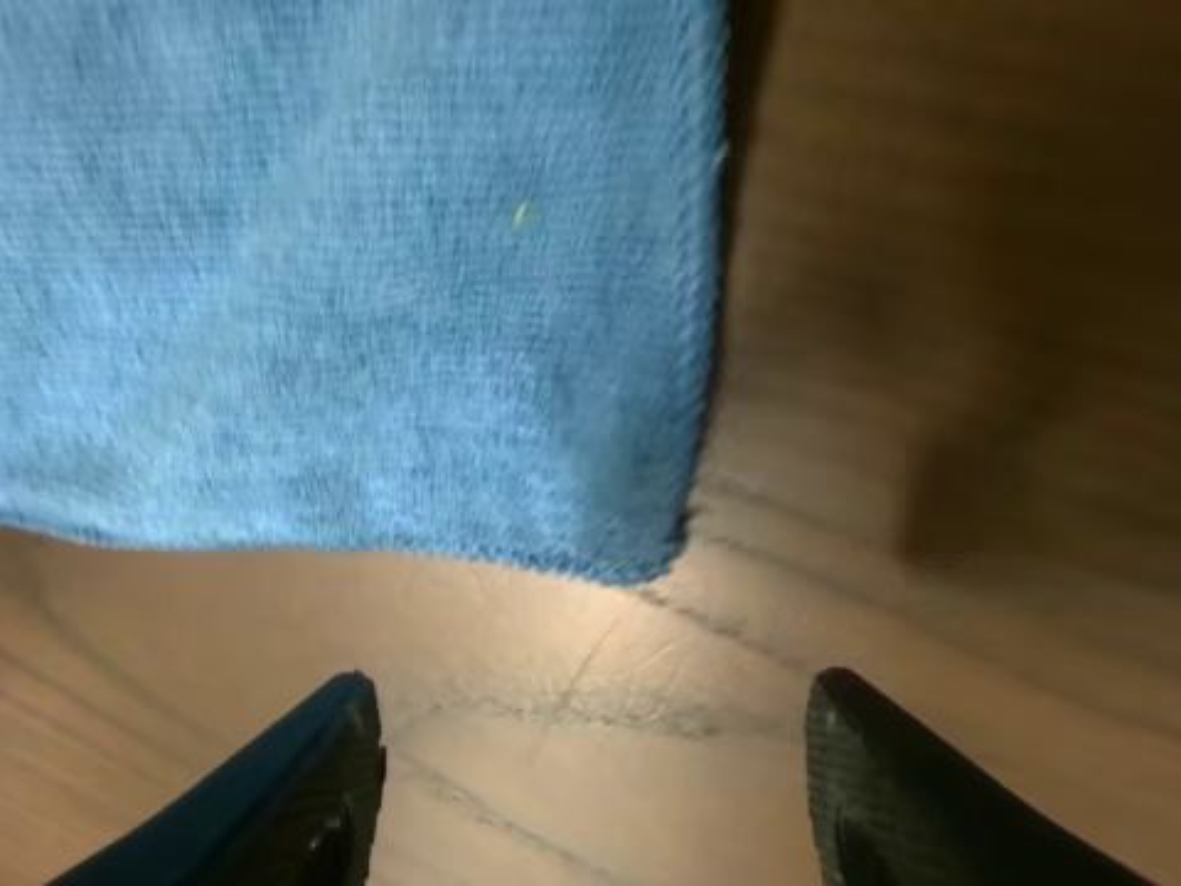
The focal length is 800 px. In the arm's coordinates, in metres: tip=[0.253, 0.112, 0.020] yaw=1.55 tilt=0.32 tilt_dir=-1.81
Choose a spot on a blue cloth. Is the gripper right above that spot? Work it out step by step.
Blue cloth: pixel (259, 257)
Where the gripper would land: (650, 591)
Error right in the picture ≈ -0.062 m
Error up in the picture ≈ 0.049 m
Picture right, in the arm's axes = (cos(yaw), sin(yaw)) = (cos(1.55), sin(1.55)) = (0.021, 1.000)
Picture up, in the arm's axes = (-sin(yaw), cos(yaw)) = (-1.000, 0.021)
Move = error right × picture right + error up × picture up = -0.062 × (0.021, 1.000) + 0.049 × (-1.000, 0.021) = (-0.050, -0.061) m
Goal = tip + move = (0.253, 0.112) + (-0.050, -0.061) = (0.203, 0.051) m
Length of the move = √((-0.050)² + (-0.061)²) = 0.079 m
Lined up (within 0.02 m)? 0.079 ≥ 0.02, so no
